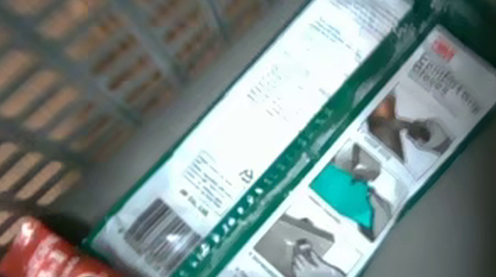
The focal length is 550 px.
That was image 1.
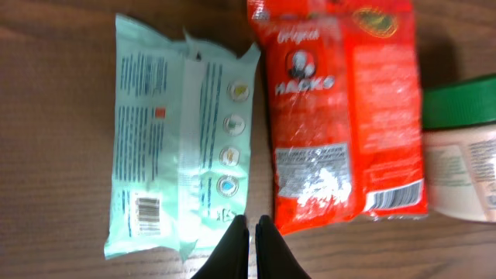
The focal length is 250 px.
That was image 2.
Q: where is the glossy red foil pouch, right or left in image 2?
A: right
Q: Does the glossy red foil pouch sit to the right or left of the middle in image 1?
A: left
